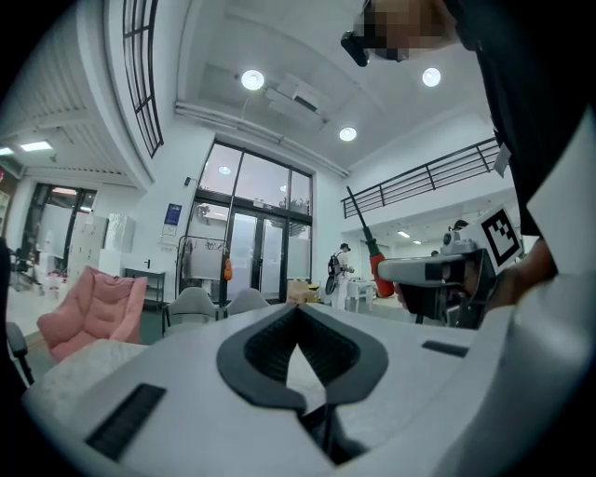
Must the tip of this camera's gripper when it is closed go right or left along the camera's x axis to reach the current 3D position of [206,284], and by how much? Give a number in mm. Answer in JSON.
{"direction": "left", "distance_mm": 2030}

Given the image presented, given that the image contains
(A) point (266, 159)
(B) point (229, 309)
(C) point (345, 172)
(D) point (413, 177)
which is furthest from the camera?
(C) point (345, 172)

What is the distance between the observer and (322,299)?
4.084 m

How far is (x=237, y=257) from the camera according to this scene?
131.35 inches

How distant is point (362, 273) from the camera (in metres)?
5.688

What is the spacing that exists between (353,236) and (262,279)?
400.3 cm

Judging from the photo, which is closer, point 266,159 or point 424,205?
point 424,205

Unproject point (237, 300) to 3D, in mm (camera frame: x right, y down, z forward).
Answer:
(-628, 681, 1336)

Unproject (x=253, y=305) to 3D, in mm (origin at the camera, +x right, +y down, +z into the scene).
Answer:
(-483, 780, 1447)

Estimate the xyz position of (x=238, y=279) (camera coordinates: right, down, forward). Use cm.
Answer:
(-144.1, 108.0, 326.9)

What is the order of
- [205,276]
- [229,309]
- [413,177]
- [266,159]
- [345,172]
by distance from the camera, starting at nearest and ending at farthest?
[229,309], [205,276], [413,177], [266,159], [345,172]

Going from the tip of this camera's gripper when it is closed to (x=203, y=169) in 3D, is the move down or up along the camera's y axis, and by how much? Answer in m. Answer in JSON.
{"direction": "up", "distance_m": 1.771}

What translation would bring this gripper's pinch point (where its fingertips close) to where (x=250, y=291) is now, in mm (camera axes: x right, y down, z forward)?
(-531, 580, 1391)

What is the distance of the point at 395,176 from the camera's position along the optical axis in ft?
11.918

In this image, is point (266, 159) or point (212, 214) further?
point (266, 159)

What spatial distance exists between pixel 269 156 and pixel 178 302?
451.9 centimetres

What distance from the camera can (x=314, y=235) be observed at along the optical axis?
15.138ft

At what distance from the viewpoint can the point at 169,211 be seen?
2362mm

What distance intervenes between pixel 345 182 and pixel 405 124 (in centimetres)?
311.4

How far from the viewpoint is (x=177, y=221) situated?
96.27 inches

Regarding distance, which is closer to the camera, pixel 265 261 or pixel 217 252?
pixel 217 252

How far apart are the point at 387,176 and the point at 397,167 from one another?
1.401ft

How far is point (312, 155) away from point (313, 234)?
2752 mm

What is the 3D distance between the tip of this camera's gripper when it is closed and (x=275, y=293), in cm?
402.3

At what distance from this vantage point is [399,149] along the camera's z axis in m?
3.640

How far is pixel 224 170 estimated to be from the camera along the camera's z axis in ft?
11.129

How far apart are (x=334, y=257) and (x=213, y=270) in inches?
108.54
